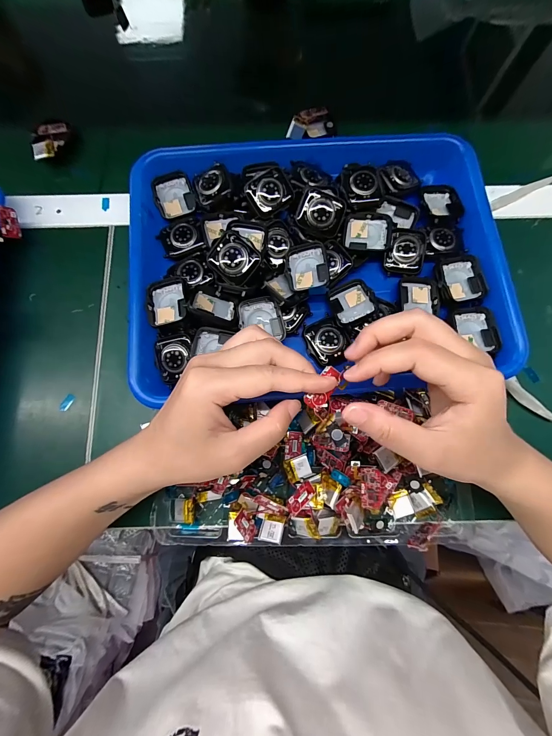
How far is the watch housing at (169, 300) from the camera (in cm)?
25.8
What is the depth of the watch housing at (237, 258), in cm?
25.0
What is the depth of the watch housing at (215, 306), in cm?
26.0
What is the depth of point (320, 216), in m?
0.27
